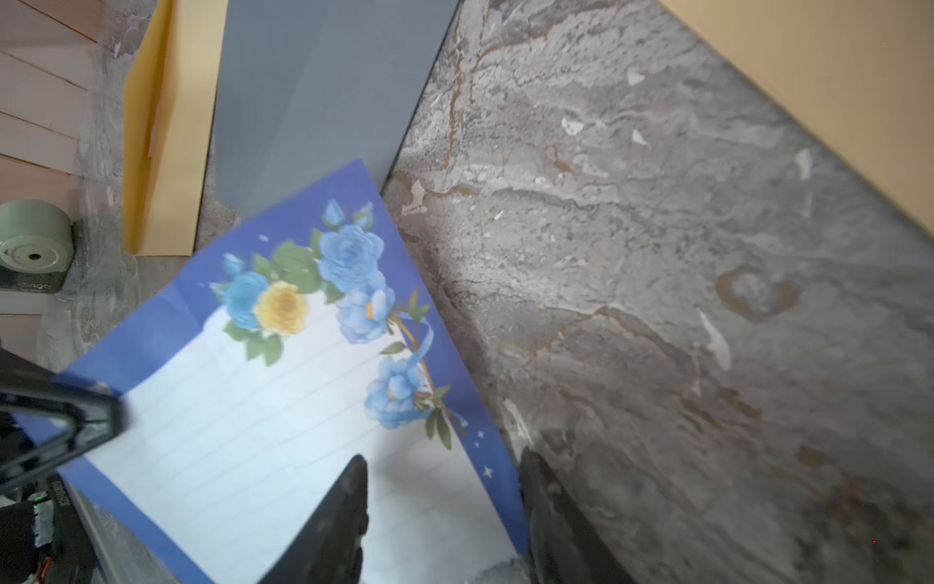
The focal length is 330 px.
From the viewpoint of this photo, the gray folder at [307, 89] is 0.174 m away.
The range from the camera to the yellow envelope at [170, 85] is 0.272 m.
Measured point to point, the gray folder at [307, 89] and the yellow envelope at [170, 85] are 0.194 m apart.
